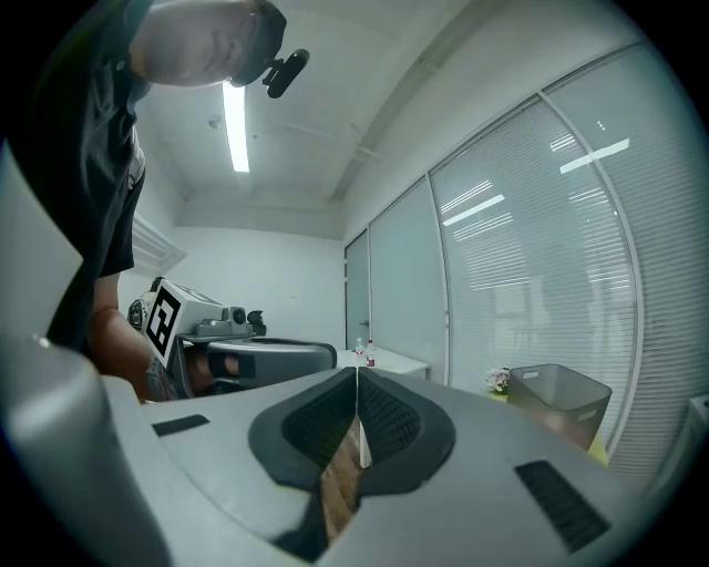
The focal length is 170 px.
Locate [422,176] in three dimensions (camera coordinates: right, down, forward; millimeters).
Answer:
(612, -1000, 1338)

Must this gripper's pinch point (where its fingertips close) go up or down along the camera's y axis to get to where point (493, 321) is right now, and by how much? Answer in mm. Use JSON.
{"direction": "down", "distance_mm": 164}

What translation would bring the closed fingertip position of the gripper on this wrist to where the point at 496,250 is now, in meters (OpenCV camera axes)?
(0.831, -0.252, 0.702)

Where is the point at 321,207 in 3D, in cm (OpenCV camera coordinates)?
(-68.7, -152.9, 312.5)

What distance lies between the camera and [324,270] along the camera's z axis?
2946 millimetres

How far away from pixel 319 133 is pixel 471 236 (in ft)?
6.582

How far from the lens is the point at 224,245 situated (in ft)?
7.596

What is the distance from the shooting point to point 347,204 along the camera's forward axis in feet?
10.116

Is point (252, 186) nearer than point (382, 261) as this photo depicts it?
No

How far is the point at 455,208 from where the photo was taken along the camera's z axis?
3.497 feet

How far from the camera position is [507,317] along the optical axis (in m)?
0.733

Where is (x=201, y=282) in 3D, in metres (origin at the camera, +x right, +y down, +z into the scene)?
(-2.443, -0.026, 2.085)

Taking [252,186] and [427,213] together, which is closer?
[427,213]

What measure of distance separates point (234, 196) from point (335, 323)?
2.983 m

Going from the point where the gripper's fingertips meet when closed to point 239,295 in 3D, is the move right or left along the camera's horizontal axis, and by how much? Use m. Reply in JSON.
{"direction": "left", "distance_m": 1.825}

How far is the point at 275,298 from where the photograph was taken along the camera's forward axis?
8.366 ft

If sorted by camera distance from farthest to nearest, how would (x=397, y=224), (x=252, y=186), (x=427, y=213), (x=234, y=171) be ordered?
(x=252, y=186)
(x=234, y=171)
(x=397, y=224)
(x=427, y=213)

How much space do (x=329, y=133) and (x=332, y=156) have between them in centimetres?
41.2

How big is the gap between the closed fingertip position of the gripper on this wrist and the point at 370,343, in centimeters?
117.3

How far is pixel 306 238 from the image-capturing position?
2901 mm

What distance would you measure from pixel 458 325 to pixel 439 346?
23.0cm

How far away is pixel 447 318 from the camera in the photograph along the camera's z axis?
43.14 inches

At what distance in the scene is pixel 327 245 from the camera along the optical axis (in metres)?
3.044

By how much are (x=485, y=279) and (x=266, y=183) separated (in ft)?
11.544

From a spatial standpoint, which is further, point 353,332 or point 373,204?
point 353,332

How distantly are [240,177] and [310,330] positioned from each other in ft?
9.080

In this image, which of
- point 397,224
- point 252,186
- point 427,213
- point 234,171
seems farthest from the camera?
point 252,186
